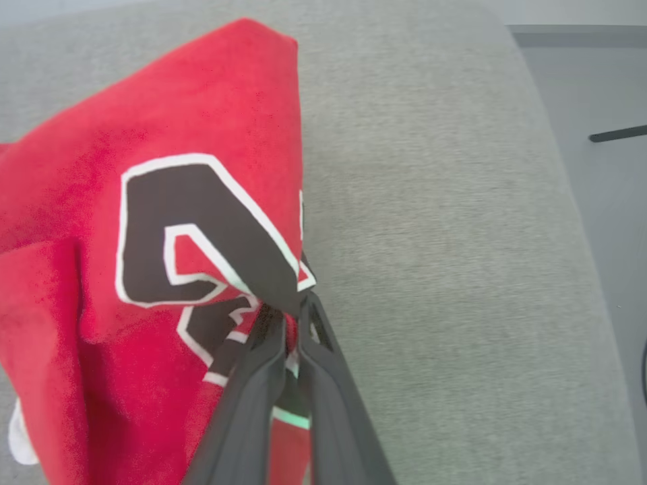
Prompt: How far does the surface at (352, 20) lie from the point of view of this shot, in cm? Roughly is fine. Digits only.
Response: 27

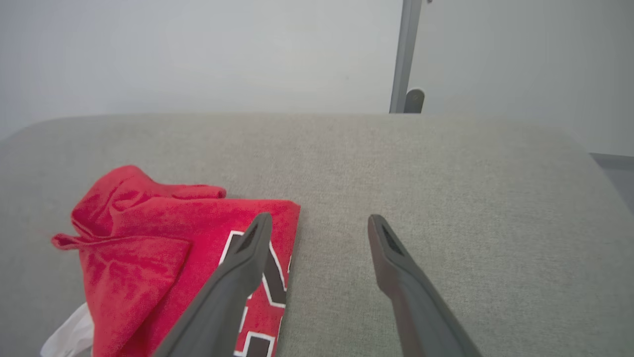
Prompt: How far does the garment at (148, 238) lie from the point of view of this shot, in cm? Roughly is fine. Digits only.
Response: 18

